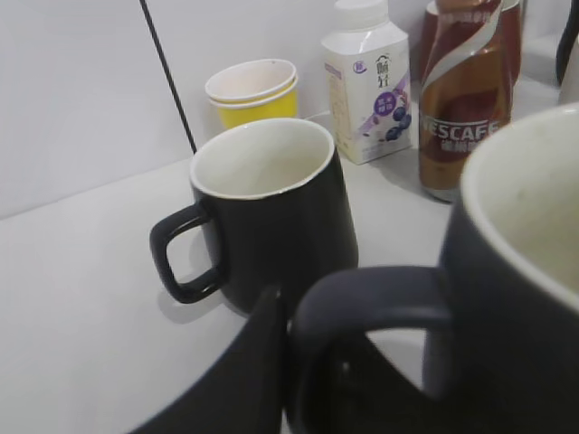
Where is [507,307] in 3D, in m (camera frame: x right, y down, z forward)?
(0.031, 0.015, 0.065)

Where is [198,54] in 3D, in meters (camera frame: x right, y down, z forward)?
(-0.080, -0.130, 0.394)

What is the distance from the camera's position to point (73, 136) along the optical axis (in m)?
0.384

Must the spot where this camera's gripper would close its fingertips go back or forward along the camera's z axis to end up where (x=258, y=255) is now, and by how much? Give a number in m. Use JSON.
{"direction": "forward", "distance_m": 0.106}

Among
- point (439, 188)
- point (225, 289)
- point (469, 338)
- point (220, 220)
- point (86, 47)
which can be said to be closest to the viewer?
point (469, 338)

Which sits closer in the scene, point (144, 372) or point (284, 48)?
point (144, 372)

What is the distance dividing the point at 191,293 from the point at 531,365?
0.202 m

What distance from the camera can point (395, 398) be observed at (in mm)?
70

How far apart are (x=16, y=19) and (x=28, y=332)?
0.737 feet

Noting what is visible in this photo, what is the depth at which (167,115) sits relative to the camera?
0.407 metres

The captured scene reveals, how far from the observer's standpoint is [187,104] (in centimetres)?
41.0

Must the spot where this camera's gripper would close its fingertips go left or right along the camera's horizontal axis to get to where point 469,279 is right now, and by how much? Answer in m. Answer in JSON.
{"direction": "right", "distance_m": 0.026}

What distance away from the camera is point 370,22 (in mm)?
329

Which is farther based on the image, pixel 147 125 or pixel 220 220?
pixel 147 125

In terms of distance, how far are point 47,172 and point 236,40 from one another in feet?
0.662

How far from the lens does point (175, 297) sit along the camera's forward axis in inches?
9.39

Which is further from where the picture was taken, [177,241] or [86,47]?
[86,47]

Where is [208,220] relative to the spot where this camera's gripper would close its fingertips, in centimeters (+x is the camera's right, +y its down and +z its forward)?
(-4.4, -2.6, 10.8)

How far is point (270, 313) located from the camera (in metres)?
0.100

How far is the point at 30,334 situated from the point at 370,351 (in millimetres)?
264

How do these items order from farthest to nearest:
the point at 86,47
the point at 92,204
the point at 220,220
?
1. the point at 92,204
2. the point at 86,47
3. the point at 220,220

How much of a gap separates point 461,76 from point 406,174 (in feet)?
0.344

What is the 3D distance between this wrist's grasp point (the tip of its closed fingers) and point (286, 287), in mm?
117

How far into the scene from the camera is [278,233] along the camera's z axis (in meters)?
0.218

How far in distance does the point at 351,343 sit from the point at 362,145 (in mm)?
294

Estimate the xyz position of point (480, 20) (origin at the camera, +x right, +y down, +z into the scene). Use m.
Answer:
(0.107, -0.101, 0.251)

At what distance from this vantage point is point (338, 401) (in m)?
0.069
